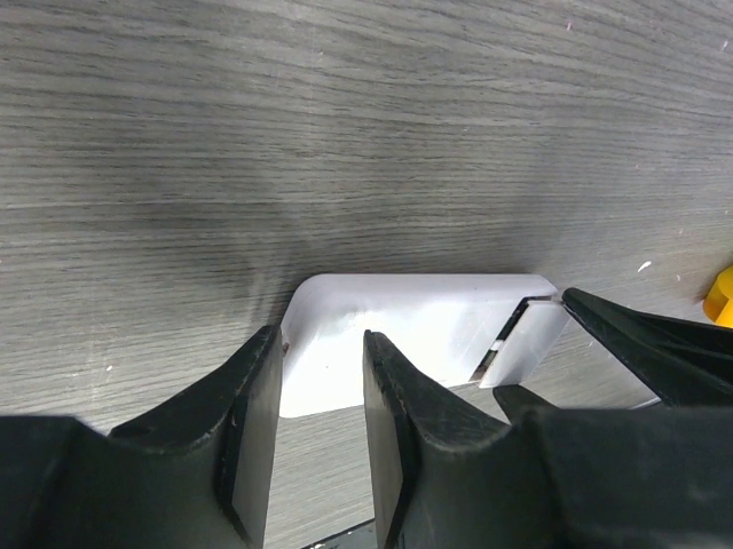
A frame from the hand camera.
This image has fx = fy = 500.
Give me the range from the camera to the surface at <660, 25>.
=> 17.7 cm.
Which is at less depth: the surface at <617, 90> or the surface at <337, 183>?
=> The surface at <337, 183>.
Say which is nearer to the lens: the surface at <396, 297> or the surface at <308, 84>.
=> The surface at <308, 84>.
